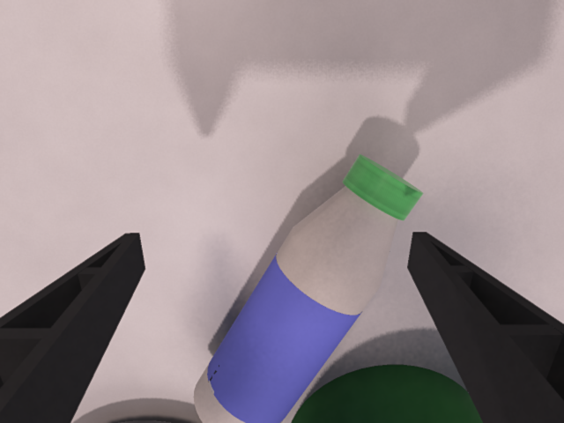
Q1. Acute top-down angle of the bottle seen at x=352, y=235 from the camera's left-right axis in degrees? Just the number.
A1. 60

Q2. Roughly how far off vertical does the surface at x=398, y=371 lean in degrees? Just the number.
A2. 3

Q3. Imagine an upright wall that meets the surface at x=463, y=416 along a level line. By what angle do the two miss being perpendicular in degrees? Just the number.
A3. 88

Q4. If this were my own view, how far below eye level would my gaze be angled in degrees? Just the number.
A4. 71

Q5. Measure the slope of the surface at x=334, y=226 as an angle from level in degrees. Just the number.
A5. 46

